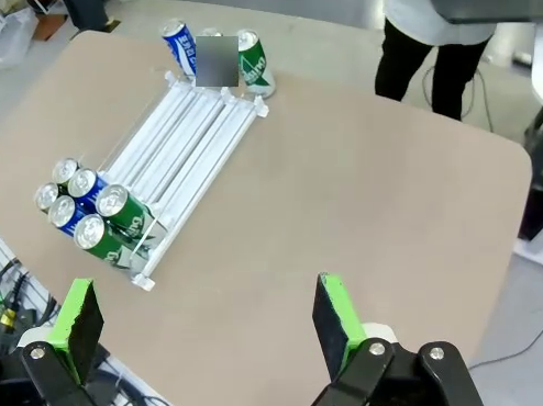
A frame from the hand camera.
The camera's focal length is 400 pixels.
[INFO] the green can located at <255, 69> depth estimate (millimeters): 669
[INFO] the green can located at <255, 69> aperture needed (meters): 0.047
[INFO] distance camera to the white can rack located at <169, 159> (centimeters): 72.9
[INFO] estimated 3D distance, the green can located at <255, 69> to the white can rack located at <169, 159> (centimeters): 22.4
